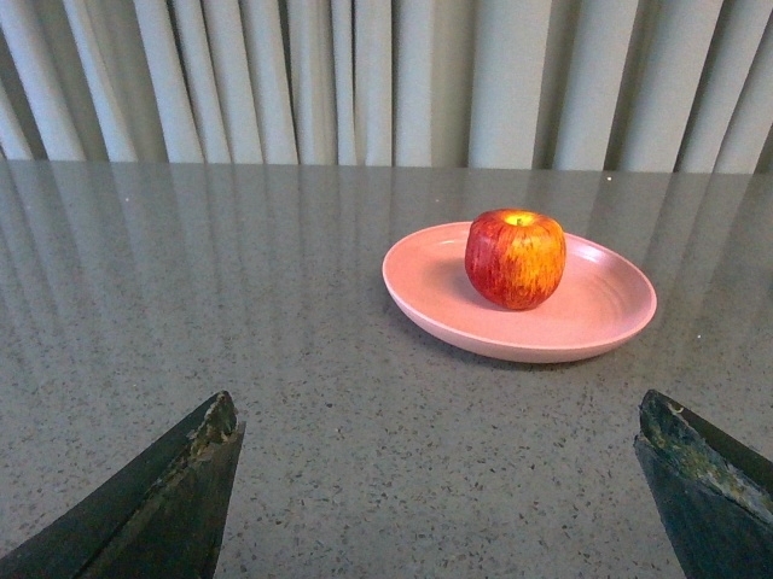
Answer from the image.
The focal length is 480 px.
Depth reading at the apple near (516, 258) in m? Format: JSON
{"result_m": 0.318}
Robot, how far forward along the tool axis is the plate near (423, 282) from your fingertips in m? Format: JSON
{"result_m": 0.256}
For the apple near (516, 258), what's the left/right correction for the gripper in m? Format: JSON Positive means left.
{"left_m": -0.077}
